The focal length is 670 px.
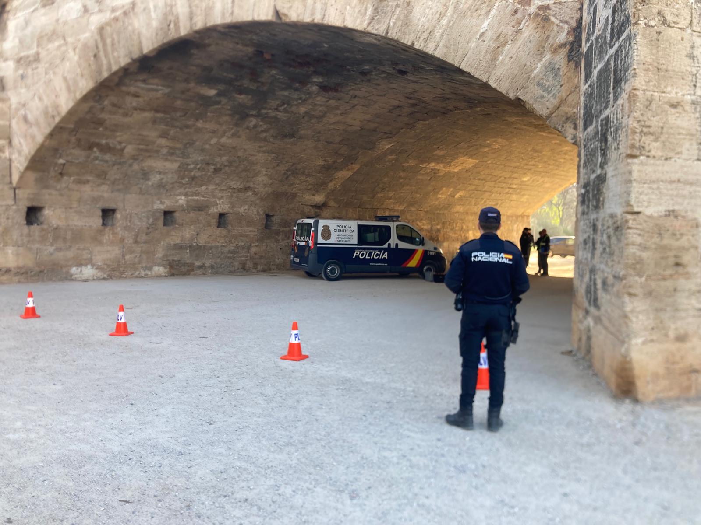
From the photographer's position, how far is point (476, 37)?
307 inches

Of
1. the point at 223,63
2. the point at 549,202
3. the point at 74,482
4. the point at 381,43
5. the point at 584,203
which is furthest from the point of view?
the point at 549,202

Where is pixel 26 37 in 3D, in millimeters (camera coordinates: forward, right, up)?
(13586, -6537, 4554)

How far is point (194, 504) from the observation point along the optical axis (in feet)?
11.0

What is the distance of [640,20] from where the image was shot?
4949 millimetres

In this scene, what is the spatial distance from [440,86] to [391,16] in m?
4.09

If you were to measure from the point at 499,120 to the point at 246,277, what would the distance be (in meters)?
7.11

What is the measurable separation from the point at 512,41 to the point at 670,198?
10.7ft

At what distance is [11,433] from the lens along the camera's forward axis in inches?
173

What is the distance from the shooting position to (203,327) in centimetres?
874

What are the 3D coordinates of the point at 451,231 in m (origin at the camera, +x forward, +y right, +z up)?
(23.09, 3.45, 1.08)

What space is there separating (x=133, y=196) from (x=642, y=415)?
1312 cm

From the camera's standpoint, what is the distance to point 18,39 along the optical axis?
543 inches

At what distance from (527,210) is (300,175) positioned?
12725 millimetres

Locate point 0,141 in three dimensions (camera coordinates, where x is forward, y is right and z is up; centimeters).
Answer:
(1398, -727, 251)

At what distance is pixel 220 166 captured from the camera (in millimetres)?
15906

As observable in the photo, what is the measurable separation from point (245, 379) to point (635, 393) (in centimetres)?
316

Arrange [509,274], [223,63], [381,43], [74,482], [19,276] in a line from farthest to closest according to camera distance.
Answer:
1. [19,276]
2. [223,63]
3. [381,43]
4. [509,274]
5. [74,482]

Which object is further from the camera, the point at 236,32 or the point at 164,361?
the point at 236,32

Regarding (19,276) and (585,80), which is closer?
(585,80)

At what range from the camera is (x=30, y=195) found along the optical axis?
14141 mm

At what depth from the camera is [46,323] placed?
895 centimetres

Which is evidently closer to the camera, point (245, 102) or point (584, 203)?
point (584, 203)
